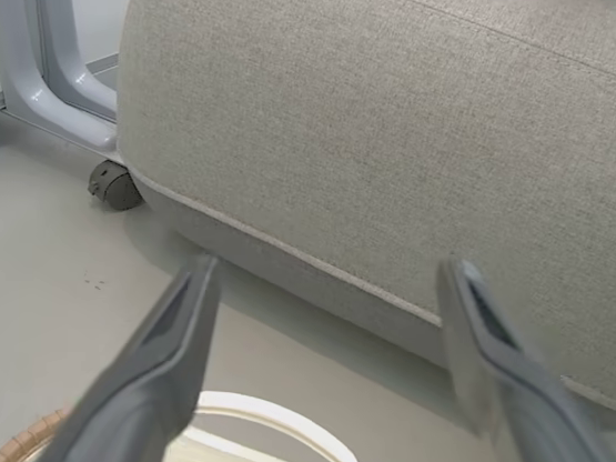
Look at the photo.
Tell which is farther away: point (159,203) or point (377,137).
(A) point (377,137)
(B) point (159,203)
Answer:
(B) point (159,203)
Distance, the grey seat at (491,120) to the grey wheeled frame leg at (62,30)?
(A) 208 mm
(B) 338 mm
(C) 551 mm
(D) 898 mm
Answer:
(C) 551 mm
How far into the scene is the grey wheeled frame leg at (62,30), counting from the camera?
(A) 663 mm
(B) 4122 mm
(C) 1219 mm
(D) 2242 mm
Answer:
(A) 663 mm
